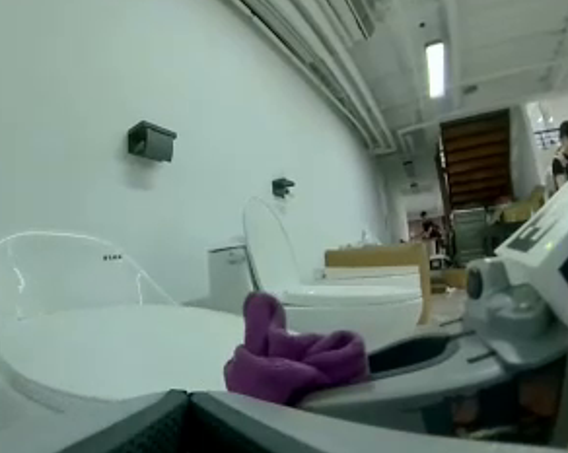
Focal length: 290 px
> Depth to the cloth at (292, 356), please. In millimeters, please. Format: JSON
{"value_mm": 154}
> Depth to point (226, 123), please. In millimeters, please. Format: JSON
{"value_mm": 1663}
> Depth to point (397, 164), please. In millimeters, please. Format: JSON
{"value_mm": 5978}
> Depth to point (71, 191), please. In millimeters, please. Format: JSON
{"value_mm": 784}
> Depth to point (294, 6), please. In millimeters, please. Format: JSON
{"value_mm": 2170}
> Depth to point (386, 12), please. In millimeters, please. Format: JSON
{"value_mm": 2759}
